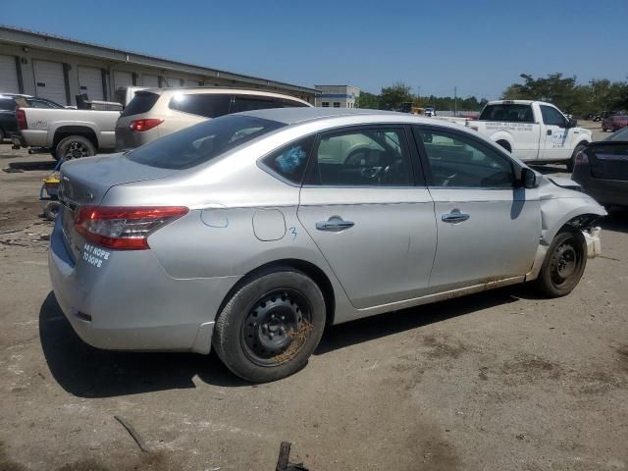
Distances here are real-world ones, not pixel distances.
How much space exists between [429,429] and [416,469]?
1.17 ft

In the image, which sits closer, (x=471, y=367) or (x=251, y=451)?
(x=251, y=451)

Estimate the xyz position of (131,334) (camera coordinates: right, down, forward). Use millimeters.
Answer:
(-966, 523, 2883)

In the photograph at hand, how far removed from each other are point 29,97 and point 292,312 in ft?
59.5

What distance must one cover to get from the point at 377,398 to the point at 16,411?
79.8 inches

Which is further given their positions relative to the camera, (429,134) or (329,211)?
(429,134)

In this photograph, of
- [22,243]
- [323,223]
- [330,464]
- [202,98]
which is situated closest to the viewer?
[330,464]

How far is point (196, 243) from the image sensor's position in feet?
9.47

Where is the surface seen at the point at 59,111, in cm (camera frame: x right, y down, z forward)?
(-561, -274, 1197)

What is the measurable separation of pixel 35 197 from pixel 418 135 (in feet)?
24.7

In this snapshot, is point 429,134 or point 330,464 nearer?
point 330,464

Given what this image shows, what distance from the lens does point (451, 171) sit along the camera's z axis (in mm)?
4109

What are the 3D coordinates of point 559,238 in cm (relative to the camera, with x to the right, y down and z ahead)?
(217, 3, 480)

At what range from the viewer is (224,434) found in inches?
112

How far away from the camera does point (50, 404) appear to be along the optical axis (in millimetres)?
3035

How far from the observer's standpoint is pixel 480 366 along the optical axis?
3725 mm

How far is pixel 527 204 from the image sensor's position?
445 centimetres

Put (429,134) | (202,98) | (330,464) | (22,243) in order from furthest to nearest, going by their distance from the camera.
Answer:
(202,98) → (22,243) → (429,134) → (330,464)

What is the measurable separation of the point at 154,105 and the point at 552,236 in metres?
6.59

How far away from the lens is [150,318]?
2881 mm

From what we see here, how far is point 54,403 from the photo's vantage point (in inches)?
120

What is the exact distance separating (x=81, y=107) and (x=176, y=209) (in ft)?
47.9

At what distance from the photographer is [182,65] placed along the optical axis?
3606 centimetres
